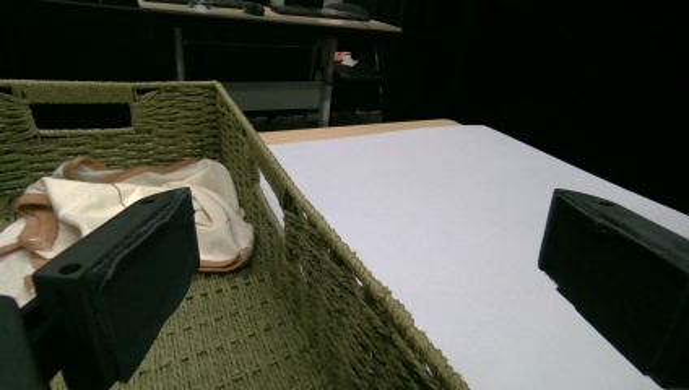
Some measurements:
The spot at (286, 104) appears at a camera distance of 1.94 m.
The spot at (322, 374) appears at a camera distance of 0.23 m.
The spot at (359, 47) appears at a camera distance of 2.48 m.
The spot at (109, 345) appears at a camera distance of 0.06 m.
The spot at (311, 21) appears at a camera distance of 1.29 m.
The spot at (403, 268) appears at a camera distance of 0.34 m.
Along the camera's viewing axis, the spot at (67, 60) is 1.39 m out.
